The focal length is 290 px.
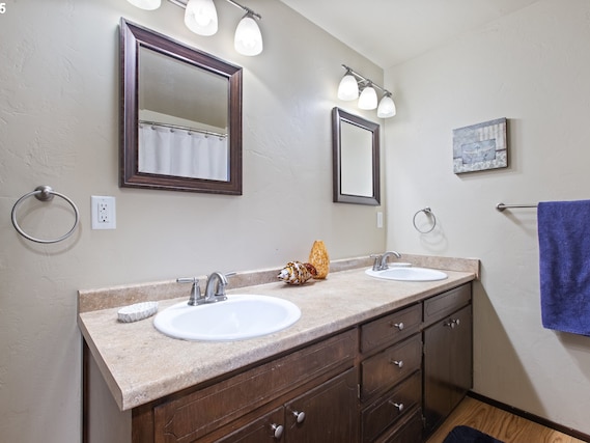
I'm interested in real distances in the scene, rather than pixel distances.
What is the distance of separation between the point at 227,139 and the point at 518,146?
5.14 feet

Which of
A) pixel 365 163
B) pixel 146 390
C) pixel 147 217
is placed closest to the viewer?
pixel 146 390

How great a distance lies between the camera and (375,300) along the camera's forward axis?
1123 mm

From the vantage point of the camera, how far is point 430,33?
1.80 metres

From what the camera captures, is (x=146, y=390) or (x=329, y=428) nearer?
(x=146, y=390)

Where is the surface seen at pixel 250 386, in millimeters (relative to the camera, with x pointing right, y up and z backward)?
(-106, -389, -685)

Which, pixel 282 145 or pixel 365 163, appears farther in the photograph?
pixel 365 163

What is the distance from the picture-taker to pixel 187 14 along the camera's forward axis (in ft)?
3.66

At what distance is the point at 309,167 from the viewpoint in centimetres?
166

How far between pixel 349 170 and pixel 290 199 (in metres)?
0.57

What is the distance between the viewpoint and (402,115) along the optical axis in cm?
211

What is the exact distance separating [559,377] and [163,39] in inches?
94.8

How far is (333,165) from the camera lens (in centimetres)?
179

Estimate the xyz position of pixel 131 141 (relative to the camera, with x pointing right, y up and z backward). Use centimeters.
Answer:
(-58, 28, -102)

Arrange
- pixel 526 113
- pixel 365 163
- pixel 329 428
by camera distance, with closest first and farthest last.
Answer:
pixel 329 428, pixel 526 113, pixel 365 163

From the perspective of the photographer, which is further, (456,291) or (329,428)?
(456,291)

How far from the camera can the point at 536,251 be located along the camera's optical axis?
1.56 m

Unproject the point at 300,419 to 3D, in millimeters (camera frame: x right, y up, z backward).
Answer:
(13, -535, -787)

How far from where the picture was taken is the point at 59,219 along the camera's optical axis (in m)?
0.91

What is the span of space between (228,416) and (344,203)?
1419 mm

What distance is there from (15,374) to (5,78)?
860mm

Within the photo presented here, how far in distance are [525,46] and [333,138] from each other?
3.68ft

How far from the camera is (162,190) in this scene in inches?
43.5
